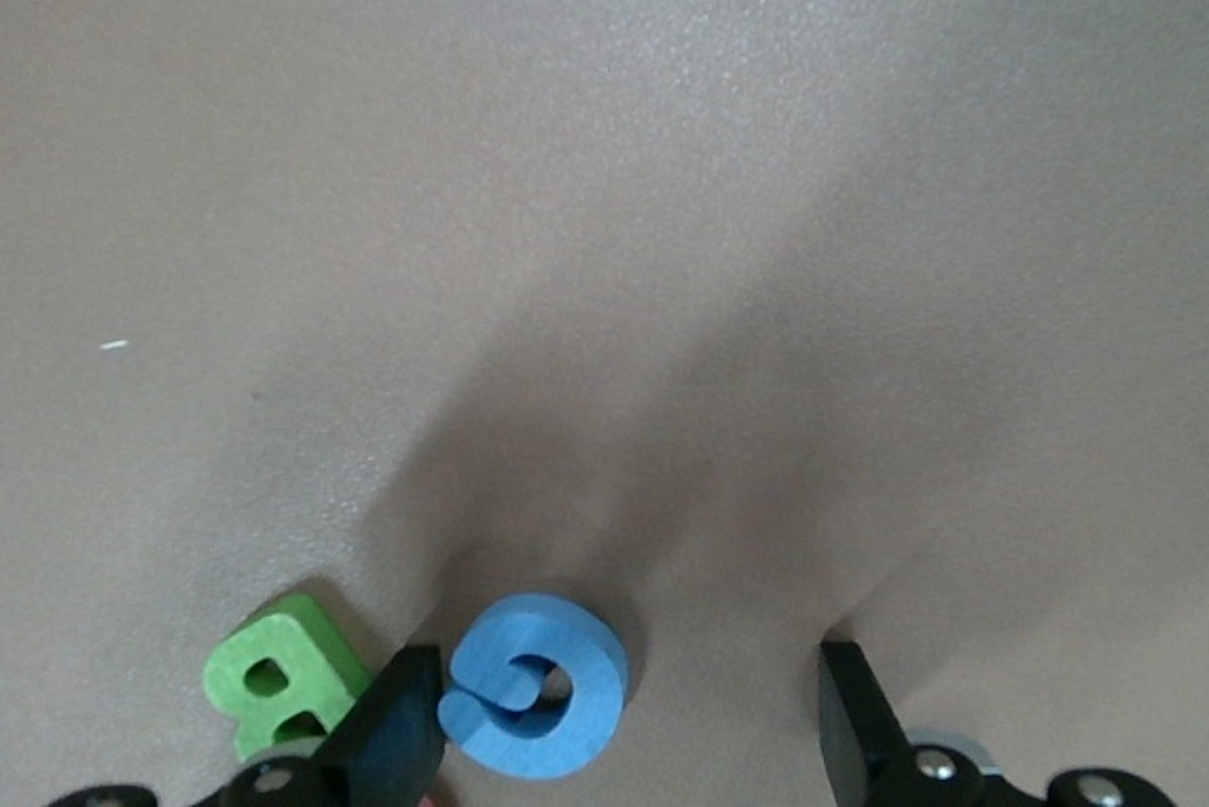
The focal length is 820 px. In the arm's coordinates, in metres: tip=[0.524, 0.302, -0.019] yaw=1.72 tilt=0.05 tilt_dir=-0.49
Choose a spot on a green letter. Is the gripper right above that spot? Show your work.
Green letter: pixel (276, 674)
Spot straight below the gripper: (628, 668)
Offset right in the image: about -0.061 m
Offset up in the image: about 0.008 m
Image right, in the arm's axes = (cos(yaw), sin(yaw)) = (cos(1.72), sin(1.72)) = (-0.149, 0.989)
Image up, in the arm's axes = (-sin(yaw), cos(yaw)) = (-0.989, -0.149)
Move = offset right * image right + offset up * image up = -0.061 * (-0.149, 0.989) + 0.008 * (-0.989, -0.149) = (0.001, -0.062) m
New position = tip + move = (0.524, 0.302) + (0.001, -0.062) = (0.525, 0.240) m
Length of the move = sqrt(0.001^2 + (-0.062)^2) = 0.062 m
Lined up (within 0.02 m)? 0.062 >= 0.02, so no
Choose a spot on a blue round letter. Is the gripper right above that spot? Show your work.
Blue round letter: pixel (536, 687)
Spot straight below the gripper: (628, 668)
Offset right in the image: about -0.014 m
Offset up in the image: about 0.008 m, after correcting for the viewing angle (in raw pixels, the point is below the landing spot)
Image right, in the arm's axes = (cos(yaw), sin(yaw)) = (cos(1.72), sin(1.72)) = (-0.149, 0.989)
Image up, in the arm's axes = (-sin(yaw), cos(yaw)) = (-0.989, -0.149)
Move = offset right * image right + offset up * image up = -0.014 * (-0.149, 0.989) + 0.008 * (-0.989, -0.149) = (-0.006, -0.015) m
New position = tip + move = (0.524, 0.302) + (-0.006, -0.015) = (0.518, 0.287) m
Length of the move = sqrt((-0.006)^2 + (-0.015)^2) = 0.016 m
Lined up (within 0.02 m)? 0.016 < 0.02, so yes
